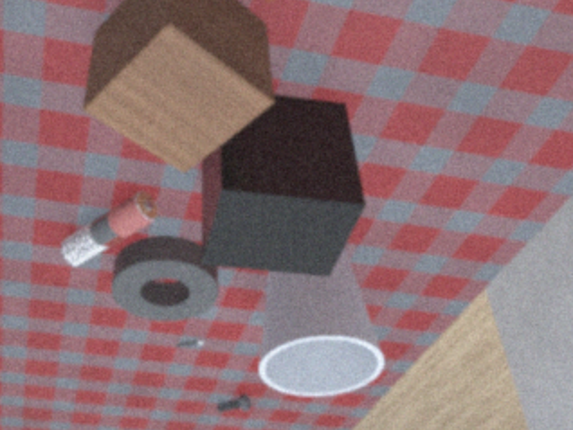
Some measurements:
- the block @ (x=283, y=189) depth estimate: 30.7 centimeters
- direct distance the cup @ (x=318, y=319)–the block @ (x=283, y=189): 10.7 centimeters
- the battery @ (x=110, y=229) / the spot at (x=197, y=51) distance: 16.2 centimeters
- farther from lens, the cup @ (x=318, y=319) or the spot at (x=521, y=330): The spot at (x=521, y=330)
- Euclidean distance the spot at (x=128, y=369) to the spot at (x=456, y=277): 26.0 centimeters
- the spot at (x=148, y=412) distance from lens: 61.0 centimeters
- the battery @ (x=110, y=229) depth from viewpoint: 39.0 centimeters
